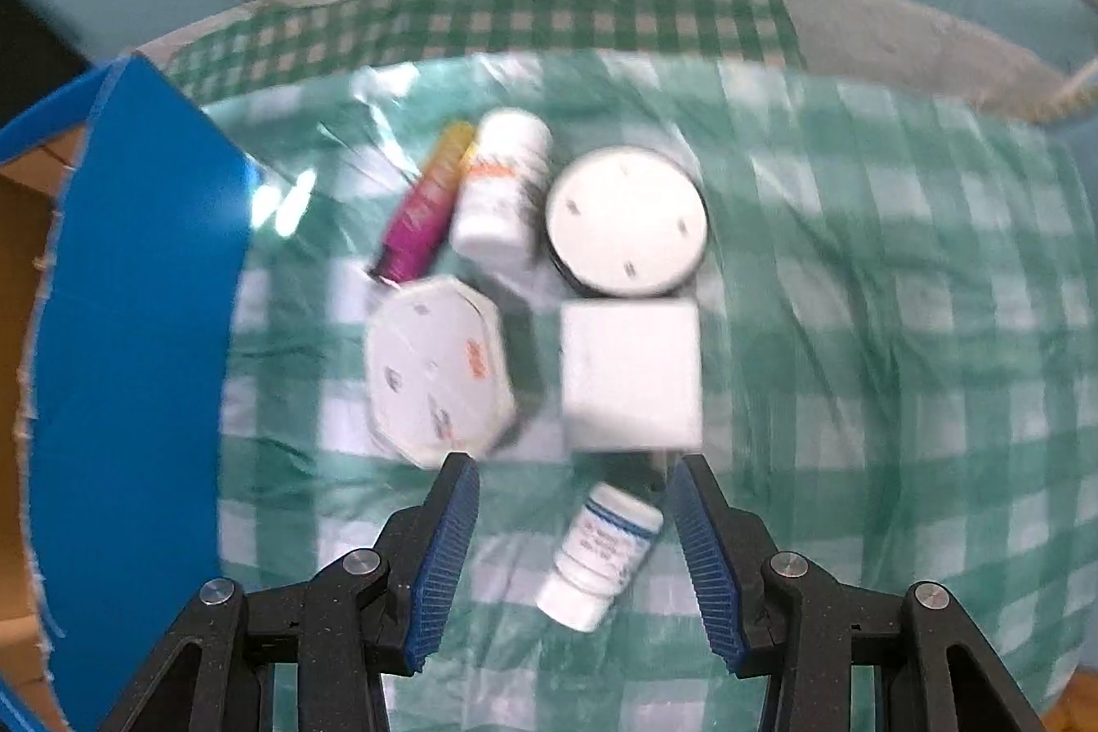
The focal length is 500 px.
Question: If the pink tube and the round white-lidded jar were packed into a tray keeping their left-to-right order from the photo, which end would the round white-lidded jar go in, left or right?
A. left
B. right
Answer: B

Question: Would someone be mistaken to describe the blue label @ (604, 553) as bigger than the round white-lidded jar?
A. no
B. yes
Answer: B

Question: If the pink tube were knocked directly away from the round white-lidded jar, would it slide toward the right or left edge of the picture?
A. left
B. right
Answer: A

